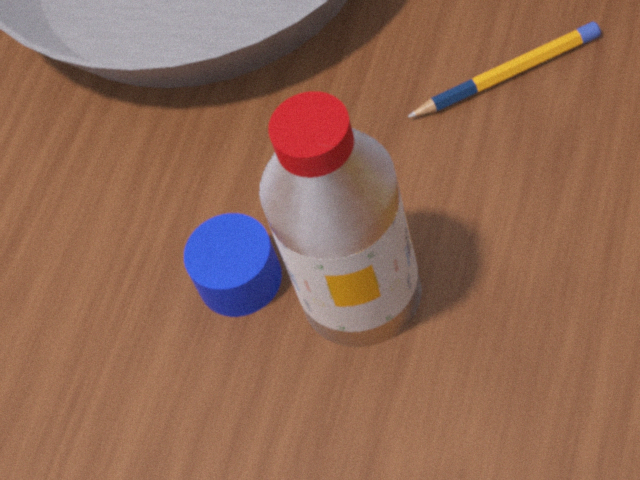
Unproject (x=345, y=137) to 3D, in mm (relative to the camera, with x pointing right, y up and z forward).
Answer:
(9, 37, 462)

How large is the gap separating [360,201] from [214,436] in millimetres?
135

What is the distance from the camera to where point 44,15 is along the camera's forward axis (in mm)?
694

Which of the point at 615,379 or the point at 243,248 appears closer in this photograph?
the point at 615,379

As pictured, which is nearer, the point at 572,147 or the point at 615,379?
the point at 615,379

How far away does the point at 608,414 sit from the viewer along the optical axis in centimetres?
52.2

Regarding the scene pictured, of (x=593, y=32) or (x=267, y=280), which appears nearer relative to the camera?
(x=267, y=280)

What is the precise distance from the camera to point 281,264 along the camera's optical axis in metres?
0.589

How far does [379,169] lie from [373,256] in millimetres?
37

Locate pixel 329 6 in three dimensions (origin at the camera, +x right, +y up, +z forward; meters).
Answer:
(0.005, 0.114, 0.624)

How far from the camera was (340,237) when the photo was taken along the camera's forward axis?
1.586 feet

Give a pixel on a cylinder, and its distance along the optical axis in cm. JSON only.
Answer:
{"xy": [233, 264], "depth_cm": 56.2}

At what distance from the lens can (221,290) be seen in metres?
0.558

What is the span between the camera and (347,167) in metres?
0.473

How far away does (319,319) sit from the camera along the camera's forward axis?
0.547 metres

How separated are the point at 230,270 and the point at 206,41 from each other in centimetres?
15.7

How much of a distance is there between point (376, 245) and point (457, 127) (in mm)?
134

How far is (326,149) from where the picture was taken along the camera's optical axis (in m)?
0.458
